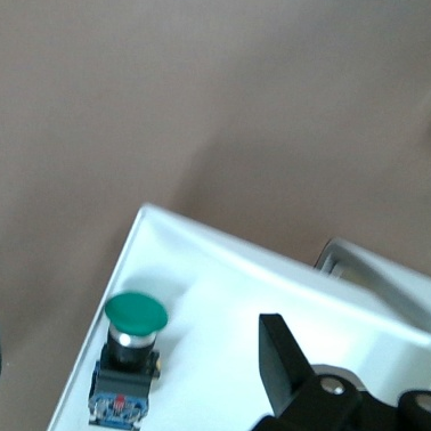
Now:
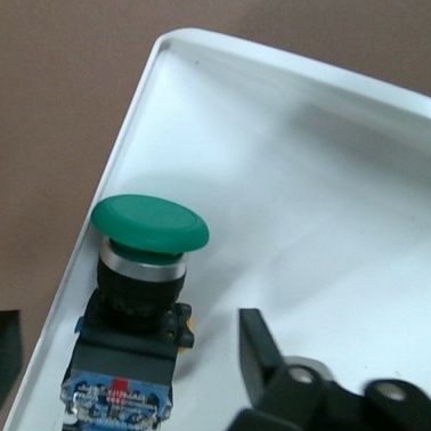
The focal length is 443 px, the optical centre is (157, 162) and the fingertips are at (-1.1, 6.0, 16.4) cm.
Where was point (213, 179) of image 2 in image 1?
[172, 280]
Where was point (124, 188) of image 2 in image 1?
[122, 289]
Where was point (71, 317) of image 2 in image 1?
[90, 363]
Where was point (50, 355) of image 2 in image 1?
[78, 383]
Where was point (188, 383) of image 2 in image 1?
[157, 396]
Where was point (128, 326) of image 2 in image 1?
[124, 368]
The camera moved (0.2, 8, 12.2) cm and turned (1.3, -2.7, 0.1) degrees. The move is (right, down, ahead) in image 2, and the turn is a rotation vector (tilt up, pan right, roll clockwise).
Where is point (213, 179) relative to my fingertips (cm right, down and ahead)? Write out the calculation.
In image 1: (172, 280)
Lens distortion: small
Corrected for the turn = (172, 280) rotated by (-1.3, 2.7, -0.1) degrees = (193, 291)
Shift in y = 291 - 179 = 112 px
Pixels from centre = 291 - 162 = 129 px
Depth = (focal length * move down - pixels from centre * move ahead) / shift = (443 * 8 - 129 * 12.2) / 112 = (3544 - 1573.8) / 112 = 1970.2 / 112 = 17.6 cm
Right of the camera = (x - centre x) * depth / focal length = (213 - 157) * 17.6 / 443 = 2.2 cm
Down from the camera = (y - centre y) * depth / focal length = (179 - 162) * 17.6 / 443 = 0.7 cm
Offset = (right, down, depth) - fingertips = (2.2, 0.7, 17.6) - (-1.1, 6.0, 16.4) = (3.3, -5.3, 1.2) cm
Between the fingers? no
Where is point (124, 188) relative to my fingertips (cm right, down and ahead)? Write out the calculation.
In image 1: (122, 289)
Lens distortion: small
Corrected for the turn = (122, 289) rotated by (-1.3, 2.7, -0.1) degrees = (143, 300)
Shift in y = 300 - 188 = 112 px
Pixels from centre = 300 - 162 = 138 px
Depth = (focal length * move down - pixels from centre * move ahead) / shift = (443 * 8 - 138 * 12.2) / 112 = (3544 - 1683.6) / 112 = 1860.4 / 112 = 16.6 cm
Right of the camera = (x - centre x) * depth / focal length = (124 - 157) * 16.6 / 443 = -1.2 cm
Down from the camera = (y - centre y) * depth / focal length = (188 - 162) * 16.6 / 443 = 1.0 cm
Offset = (right, down, depth) - fingertips = (-1.2, 1.0, 16.6) - (-1.1, 6.0, 16.4) = (-0.1, -5.0, 0.2) cm
Between the fingers? no
